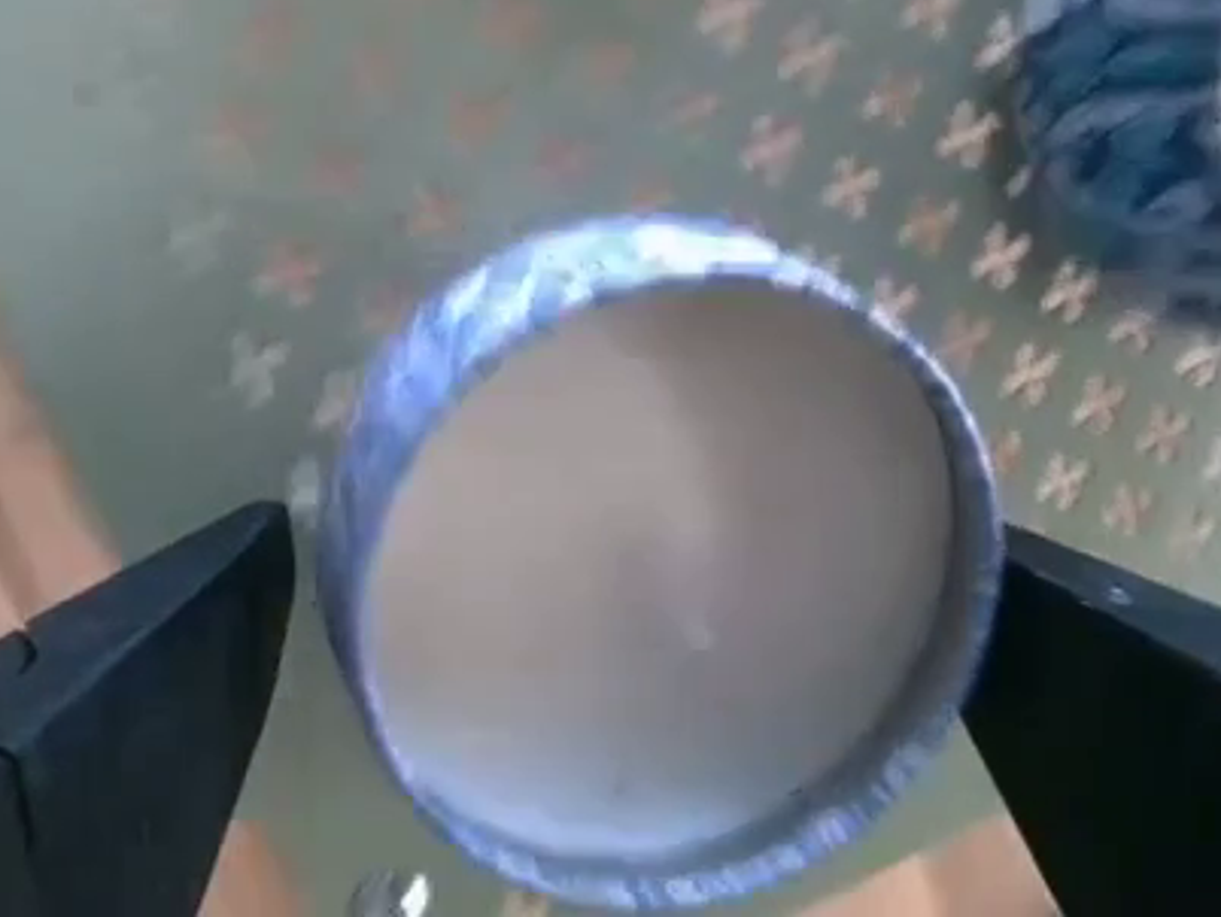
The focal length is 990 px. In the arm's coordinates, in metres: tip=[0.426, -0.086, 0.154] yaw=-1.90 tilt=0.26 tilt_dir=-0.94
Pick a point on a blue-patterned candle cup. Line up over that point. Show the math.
Blue-patterned candle cup: at (663, 532)
Where the gripper would land: (627, 540)
Offset right in the image ~ -0.003 m
Offset up in the image ~ 0.009 m
Image right, in the arm's axes = (cos(yaw), sin(yaw)) = (cos(-1.90), sin(-1.90)) = (-0.323, -0.946)
Image up, in the arm's axes = (-sin(yaw), cos(yaw)) = (0.946, -0.323)
Move = offset right * image right + offset up * image up = -0.003 * (-0.323, -0.946) + 0.009 * (0.946, -0.323) = (0.009, 0.000) m
New position = tip + move = (0.426, -0.086) + (0.009, 0.000) = (0.435, -0.086) m
Length of the move = sqrt(0.009**2 + 0.000**2) = 0.009 m
Lined up already (within 0.02 m)? 0.009 < 0.02, so yes
